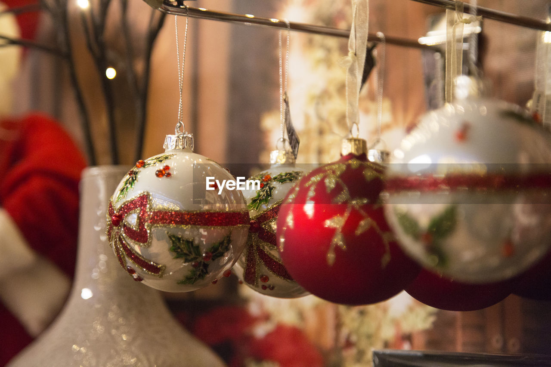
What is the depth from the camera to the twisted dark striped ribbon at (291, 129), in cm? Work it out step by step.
Edges: (285, 92), (296, 158)
Physical size parallel to the image plane ≈ 7.8 cm
Size in pixels = √((296 - 285)² + (158 - 92)²) = 67 px
Focal length ≈ 470 px
Depth = focal length × physical size / size in pixels = 470 × 7.8 / 67 = 54.7 cm
